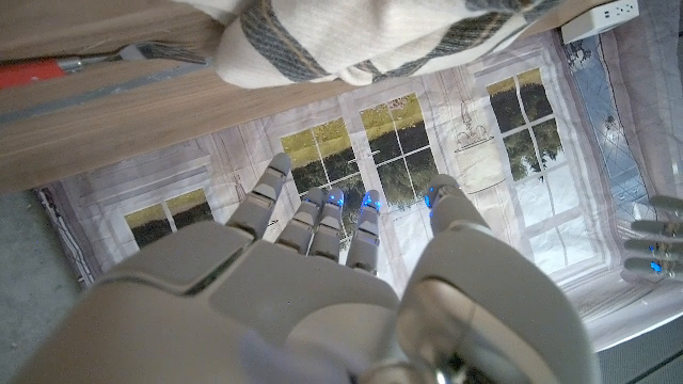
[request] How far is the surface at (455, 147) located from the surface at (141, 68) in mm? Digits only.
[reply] 604
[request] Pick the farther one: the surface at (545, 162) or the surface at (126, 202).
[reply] surface at (545, 162)
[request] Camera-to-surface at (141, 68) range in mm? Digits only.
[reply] 244
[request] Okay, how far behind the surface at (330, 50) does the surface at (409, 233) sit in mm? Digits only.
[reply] 393
